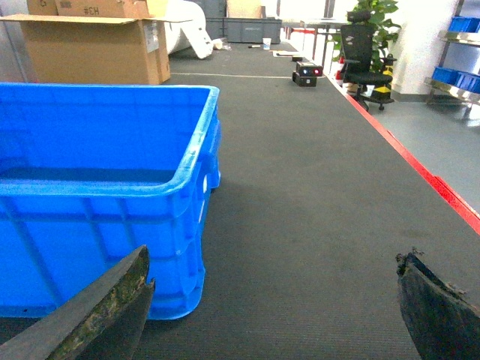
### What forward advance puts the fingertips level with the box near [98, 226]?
4.7 inches

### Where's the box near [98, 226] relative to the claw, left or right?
left

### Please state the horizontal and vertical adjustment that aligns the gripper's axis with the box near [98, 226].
left: 5.2 inches, down: 3.2 inches

